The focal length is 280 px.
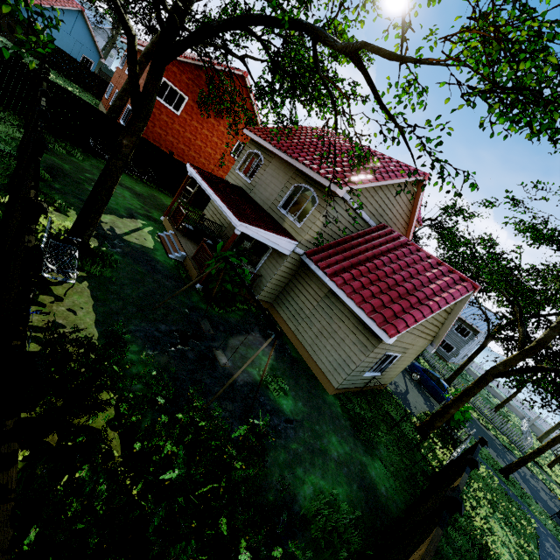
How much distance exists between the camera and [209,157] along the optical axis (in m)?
23.9

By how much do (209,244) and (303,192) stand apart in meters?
5.60

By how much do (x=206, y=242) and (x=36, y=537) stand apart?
38.6 feet

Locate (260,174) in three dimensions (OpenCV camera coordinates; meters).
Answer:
(-1.06, -5.65, 15.02)

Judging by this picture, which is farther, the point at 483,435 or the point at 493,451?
the point at 483,435

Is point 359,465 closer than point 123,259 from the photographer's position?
Yes

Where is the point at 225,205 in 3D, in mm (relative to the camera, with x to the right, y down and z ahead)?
(-2078, -2843, 10641)

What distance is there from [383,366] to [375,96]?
34.6ft

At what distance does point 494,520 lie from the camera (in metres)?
11.1

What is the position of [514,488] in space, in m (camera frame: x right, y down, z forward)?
(13.34, 11.85, 15.90)

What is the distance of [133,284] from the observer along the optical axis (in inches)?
335

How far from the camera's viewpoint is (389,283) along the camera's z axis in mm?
11047

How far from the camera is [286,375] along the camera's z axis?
9.87m

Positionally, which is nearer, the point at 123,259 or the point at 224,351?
the point at 224,351

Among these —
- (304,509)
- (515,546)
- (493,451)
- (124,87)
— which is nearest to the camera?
(304,509)

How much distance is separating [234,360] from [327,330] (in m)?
4.35

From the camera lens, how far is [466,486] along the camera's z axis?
39.1 feet

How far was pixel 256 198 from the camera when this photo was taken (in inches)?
579

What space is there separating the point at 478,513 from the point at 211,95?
28171 mm

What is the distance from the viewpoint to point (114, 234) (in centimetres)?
1022

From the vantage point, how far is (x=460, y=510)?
4.90m

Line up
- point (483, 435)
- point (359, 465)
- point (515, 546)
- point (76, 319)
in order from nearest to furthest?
point (76, 319) → point (359, 465) → point (515, 546) → point (483, 435)

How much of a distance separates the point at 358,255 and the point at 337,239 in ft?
4.59
